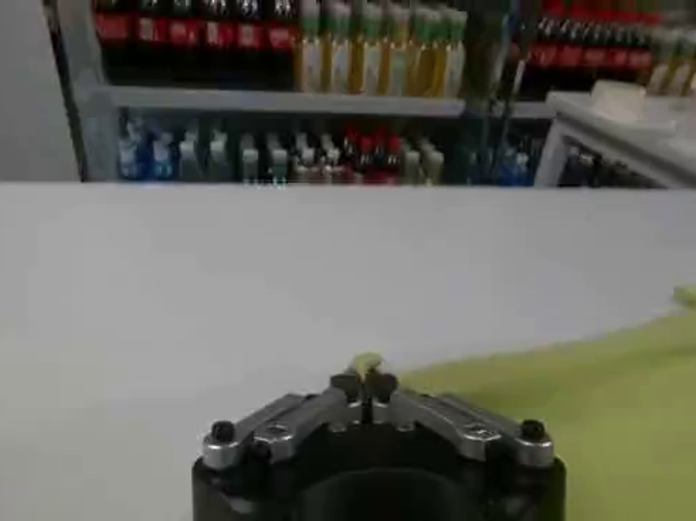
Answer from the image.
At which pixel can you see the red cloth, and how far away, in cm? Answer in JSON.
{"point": null, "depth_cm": null}

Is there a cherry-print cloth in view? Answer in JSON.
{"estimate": false}

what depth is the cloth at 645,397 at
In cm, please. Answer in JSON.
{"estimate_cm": 27.0}

